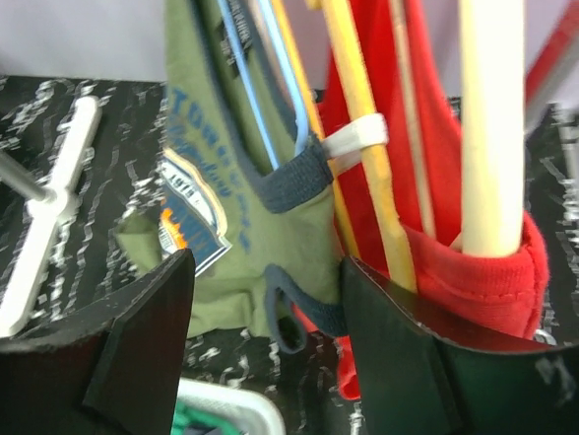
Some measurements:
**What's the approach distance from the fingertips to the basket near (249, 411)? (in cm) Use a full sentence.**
The along-axis distance from the fingertips to the basket near (249, 411) works out to 1.2 cm.

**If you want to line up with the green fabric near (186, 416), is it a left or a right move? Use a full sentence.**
In this image, the green fabric near (186, 416) sits on the gripper's left.

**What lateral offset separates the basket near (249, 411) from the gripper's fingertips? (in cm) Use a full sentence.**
The TCP must translate sideways to align with the basket near (249, 411), by 1.6 cm to the left.

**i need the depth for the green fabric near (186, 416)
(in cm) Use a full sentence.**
From the viewpoint of this photo, the green fabric near (186, 416) is 39.6 cm away.

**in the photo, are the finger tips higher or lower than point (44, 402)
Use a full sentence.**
The finger tips are higher in the photo.

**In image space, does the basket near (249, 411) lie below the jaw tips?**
Yes.

